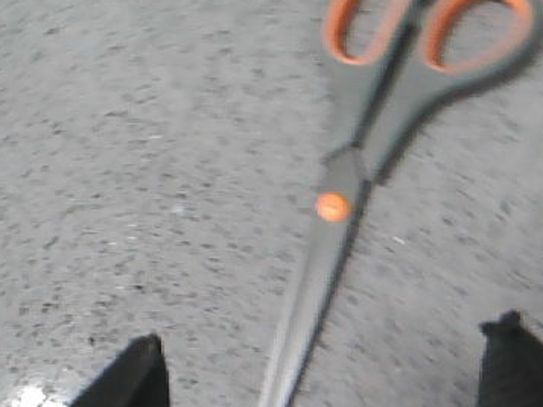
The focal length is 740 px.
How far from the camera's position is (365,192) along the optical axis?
0.27 meters

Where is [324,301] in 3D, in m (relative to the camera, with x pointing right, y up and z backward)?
(0.019, -0.034, -0.259)

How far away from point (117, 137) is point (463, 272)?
5.67 inches

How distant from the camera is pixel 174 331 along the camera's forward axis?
0.882 feet

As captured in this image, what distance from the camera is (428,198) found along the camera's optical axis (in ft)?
0.86

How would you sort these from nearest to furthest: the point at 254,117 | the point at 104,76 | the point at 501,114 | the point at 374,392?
the point at 374,392, the point at 501,114, the point at 254,117, the point at 104,76

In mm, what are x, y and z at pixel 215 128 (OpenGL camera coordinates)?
(-22, 29, -292)

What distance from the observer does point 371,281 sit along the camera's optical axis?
25.9 centimetres

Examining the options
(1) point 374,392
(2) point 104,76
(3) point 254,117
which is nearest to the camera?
(1) point 374,392

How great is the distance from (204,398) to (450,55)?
15.5cm

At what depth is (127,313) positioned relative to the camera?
0.28 meters

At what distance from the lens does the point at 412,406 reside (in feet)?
0.80

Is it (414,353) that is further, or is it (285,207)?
(285,207)

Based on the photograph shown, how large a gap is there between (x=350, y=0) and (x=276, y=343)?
5.29 inches

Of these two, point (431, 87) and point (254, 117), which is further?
point (254, 117)

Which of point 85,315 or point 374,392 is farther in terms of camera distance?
point 85,315

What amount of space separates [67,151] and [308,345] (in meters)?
0.12

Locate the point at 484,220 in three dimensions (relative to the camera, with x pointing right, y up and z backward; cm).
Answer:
(7.5, -0.6, -25.6)

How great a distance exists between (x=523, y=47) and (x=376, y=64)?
0.176ft

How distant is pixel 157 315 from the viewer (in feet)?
0.89

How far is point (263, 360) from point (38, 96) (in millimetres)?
146

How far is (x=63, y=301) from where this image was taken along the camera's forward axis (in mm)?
282

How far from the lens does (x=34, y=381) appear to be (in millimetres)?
275
